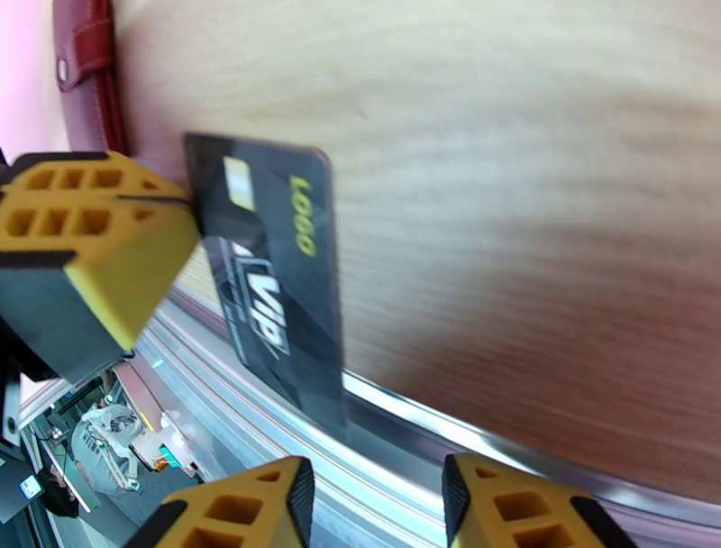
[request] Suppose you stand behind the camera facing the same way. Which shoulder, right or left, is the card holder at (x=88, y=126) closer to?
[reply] left
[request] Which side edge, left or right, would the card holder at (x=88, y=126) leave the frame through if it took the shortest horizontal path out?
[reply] left
